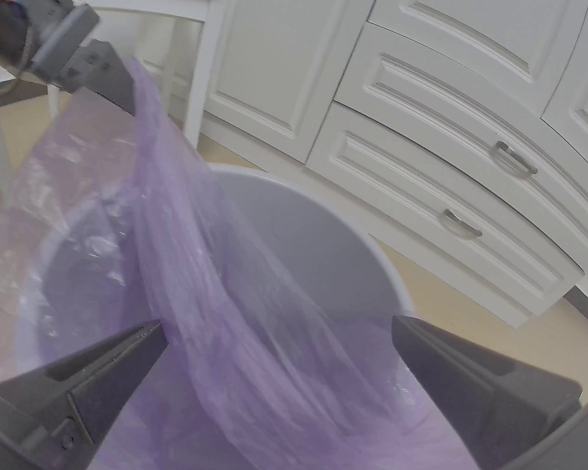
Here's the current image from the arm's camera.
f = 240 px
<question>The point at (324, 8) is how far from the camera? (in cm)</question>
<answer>37.4 cm</answer>
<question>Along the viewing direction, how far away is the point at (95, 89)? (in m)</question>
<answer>0.091 m</answer>
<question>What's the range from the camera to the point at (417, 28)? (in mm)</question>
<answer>332 mm</answer>
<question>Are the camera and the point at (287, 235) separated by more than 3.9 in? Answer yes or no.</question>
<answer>yes</answer>
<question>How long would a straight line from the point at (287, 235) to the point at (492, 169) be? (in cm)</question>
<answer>47.2 cm</answer>
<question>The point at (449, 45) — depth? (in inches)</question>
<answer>12.8 in</answer>
